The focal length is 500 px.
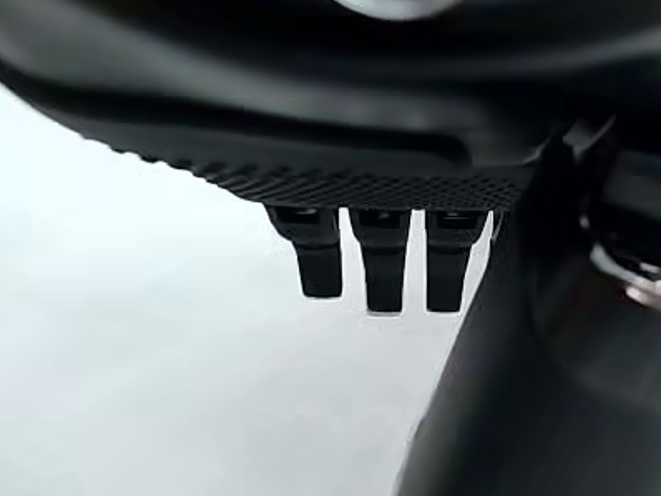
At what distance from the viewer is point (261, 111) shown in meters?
0.063

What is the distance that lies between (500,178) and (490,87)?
1.8cm

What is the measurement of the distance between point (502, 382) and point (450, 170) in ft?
0.097

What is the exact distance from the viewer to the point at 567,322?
0.183 ft

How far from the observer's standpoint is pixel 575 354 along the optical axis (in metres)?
0.055

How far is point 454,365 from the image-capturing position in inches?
2.79

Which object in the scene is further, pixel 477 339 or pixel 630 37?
pixel 477 339

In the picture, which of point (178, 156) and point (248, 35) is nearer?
point (248, 35)

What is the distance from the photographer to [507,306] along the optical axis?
63mm

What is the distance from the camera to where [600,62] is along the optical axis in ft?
0.162

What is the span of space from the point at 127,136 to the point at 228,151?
0.012 m

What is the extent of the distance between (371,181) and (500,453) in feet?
0.146

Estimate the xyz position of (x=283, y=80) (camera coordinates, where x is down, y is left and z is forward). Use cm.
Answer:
(-1.8, 0.5, 5.8)

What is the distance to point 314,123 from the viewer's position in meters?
0.064

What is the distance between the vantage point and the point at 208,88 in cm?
6.1

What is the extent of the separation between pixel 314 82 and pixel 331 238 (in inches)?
3.81

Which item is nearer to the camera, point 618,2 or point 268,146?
point 618,2

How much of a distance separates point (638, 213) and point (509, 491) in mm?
39

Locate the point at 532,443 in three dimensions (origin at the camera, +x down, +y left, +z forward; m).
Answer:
(0.025, -0.025, 0.059)

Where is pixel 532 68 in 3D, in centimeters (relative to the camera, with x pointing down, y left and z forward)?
(-1.9, -2.1, 5.2)

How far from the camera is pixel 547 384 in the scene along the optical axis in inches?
2.26
